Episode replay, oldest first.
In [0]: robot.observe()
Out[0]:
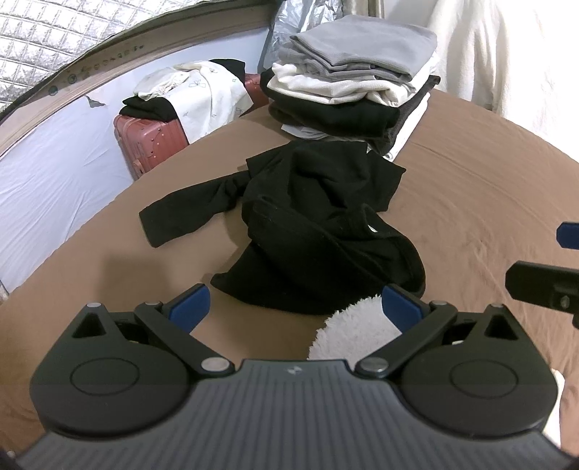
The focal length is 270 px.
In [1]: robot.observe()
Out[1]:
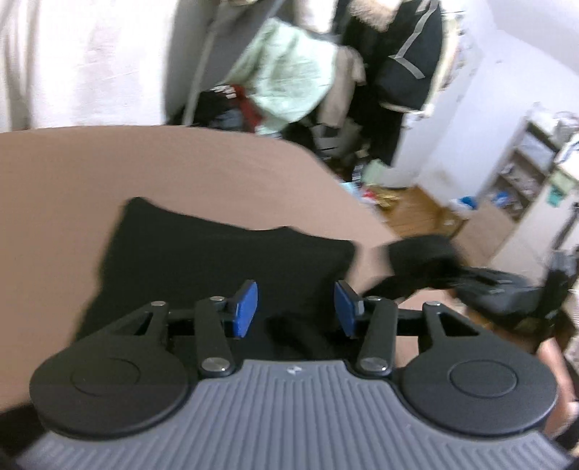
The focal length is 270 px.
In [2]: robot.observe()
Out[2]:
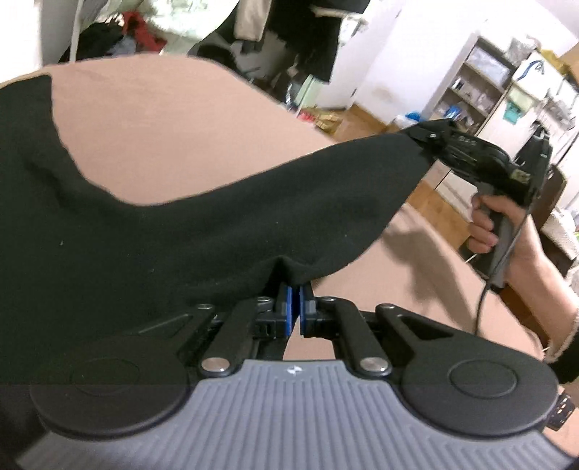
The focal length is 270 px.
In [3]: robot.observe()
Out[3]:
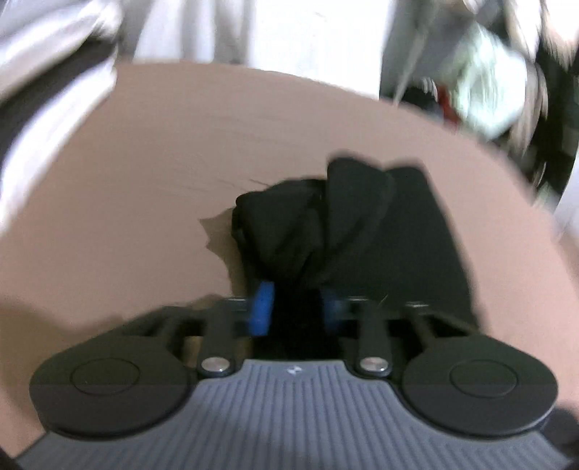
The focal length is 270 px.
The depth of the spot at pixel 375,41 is 63.3 centimeters.
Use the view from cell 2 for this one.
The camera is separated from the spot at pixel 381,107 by 294.4 centimeters.
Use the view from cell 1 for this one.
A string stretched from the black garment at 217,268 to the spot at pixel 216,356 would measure 30.7 centimeters.
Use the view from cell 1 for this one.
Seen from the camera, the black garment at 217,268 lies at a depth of 35.8 centimeters.
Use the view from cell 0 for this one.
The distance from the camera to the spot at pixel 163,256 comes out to 38.2 centimeters.
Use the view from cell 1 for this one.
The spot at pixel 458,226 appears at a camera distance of 253.1 centimeters.
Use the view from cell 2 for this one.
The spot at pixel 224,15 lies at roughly 70.9 centimeters from the camera.
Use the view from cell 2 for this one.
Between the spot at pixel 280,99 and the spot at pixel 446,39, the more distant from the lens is the spot at pixel 446,39.
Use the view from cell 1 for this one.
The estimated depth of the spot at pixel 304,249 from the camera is 46.1 centimeters.
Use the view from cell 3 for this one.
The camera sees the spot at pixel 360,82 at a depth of 70.6 centimeters.
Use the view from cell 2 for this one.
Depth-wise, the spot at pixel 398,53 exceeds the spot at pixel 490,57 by 64.5 centimeters.
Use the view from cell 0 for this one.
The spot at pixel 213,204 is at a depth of 42.9 centimeters.
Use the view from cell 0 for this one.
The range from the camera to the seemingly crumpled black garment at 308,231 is 31.8 centimeters.
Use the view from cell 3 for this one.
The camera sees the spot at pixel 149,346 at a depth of 6.2 centimeters.
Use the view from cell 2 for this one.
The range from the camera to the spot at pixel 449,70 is 227.5 centimeters.
